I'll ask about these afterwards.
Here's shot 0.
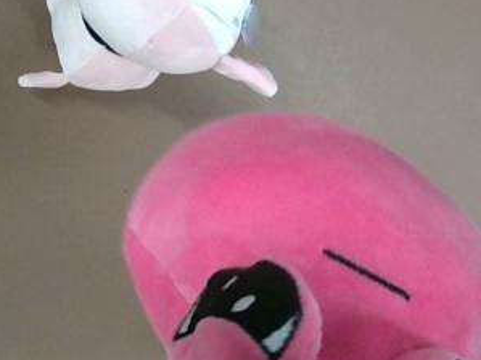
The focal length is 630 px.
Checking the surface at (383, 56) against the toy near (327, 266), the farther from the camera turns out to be the surface at (383, 56).
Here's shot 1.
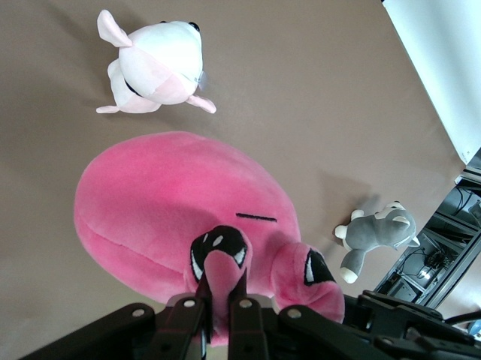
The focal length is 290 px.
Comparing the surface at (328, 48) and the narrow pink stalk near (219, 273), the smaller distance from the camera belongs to the narrow pink stalk near (219, 273).
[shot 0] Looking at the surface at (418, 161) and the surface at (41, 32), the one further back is the surface at (418, 161).
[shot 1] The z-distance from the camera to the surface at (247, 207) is 7.5 inches.
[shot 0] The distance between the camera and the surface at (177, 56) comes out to 15.6 inches.
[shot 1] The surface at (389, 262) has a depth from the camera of 42.4 inches.
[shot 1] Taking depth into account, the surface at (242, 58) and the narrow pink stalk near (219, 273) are 19.5 inches apart.
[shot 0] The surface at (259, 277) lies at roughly 8.6 inches from the camera.
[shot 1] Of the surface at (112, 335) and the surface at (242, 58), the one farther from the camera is the surface at (242, 58).
